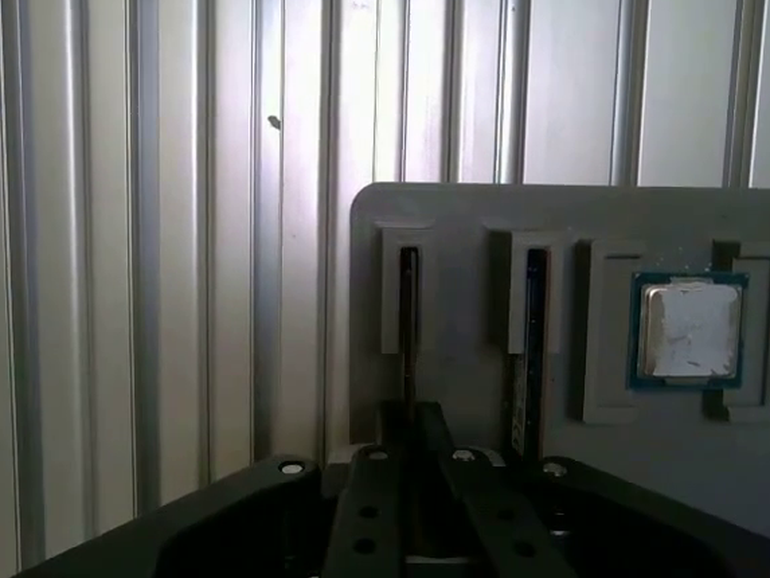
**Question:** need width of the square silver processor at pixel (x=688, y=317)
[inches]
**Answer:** 1.2 in.

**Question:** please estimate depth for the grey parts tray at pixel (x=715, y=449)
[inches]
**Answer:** 7.0 in.

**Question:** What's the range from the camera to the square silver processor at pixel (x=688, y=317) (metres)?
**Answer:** 0.162 m.

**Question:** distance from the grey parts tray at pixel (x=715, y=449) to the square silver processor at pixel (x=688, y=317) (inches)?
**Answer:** 2.1 in.

